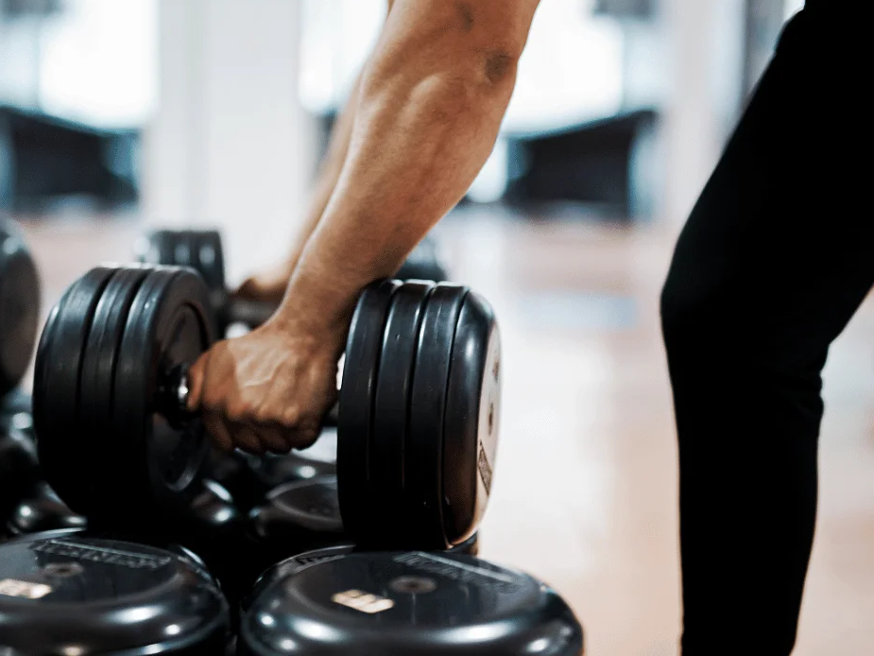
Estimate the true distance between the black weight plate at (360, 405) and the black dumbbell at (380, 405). ~1.5 cm
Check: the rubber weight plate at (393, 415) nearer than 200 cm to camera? Yes
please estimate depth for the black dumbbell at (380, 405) I'd estimate 119.5 cm.
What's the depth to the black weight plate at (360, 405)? It's 120.0 cm away.
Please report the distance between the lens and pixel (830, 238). I'd say 117.0 cm.
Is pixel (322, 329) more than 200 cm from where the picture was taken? No
